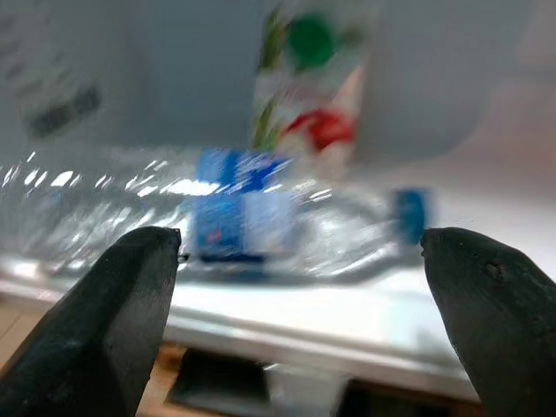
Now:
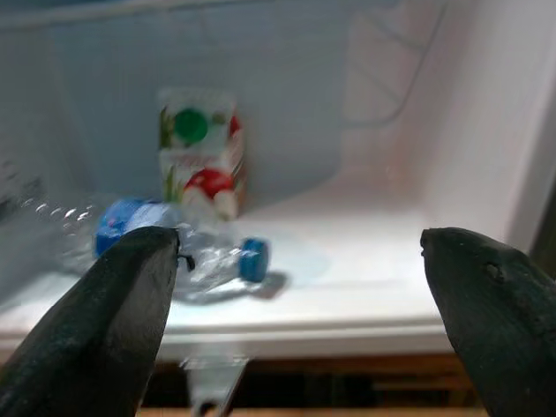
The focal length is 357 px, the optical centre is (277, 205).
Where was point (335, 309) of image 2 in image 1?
hidden
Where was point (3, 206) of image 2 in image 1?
[58, 113]
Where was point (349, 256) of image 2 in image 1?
hidden
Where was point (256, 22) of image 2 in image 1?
out of view
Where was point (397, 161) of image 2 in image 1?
out of view
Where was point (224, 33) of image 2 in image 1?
out of view
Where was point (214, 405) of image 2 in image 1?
out of view
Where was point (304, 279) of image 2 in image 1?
hidden
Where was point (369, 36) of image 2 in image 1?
out of view
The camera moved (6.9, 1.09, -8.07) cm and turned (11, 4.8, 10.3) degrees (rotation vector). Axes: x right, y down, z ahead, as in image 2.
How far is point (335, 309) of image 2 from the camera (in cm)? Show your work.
Match in image 1: hidden, so can't triangulate
Estimated depth ~ 22.5 cm
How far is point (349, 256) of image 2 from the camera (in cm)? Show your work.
Match in image 1: hidden, so can't triangulate
Estimated depth ~ 26.5 cm
